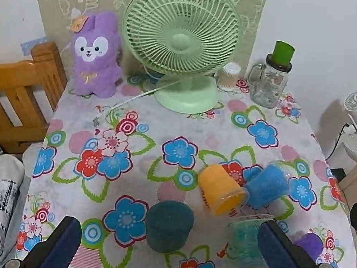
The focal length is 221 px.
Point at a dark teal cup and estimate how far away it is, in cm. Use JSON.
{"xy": [168, 227], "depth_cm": 27.2}
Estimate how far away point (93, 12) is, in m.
0.461
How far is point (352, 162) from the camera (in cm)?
116.2
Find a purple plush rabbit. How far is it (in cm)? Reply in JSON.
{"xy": [94, 49], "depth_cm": 47.5}
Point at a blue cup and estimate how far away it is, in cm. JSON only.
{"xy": [268, 187], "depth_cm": 36.6}
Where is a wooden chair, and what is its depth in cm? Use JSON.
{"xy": [1, 104], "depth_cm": 64.4}
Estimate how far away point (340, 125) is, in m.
0.858
